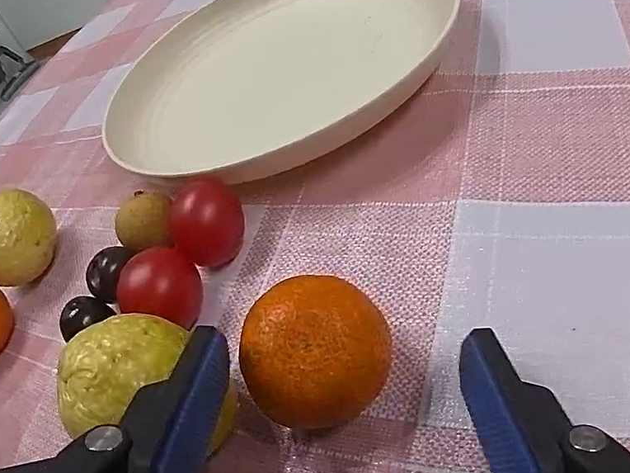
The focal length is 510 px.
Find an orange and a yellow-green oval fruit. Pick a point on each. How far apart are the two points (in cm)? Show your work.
Orange: at (316, 344), depth ≈ 11.5 cm
Yellow-green oval fruit: at (128, 352), depth ≈ 11.5 cm
Difference in the image plane ≈ 4.8 cm
Depth difference = 11.5 − 11.5 = 0.0 cm
Distance = √(difference in the image plane² + depth difference²) = √(4.8² + 0.0²) = 4.8 cm
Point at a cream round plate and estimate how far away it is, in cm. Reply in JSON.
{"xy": [307, 54], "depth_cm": 26.3}
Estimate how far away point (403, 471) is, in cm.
11.8
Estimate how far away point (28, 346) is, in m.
0.196
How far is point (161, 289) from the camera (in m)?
0.157
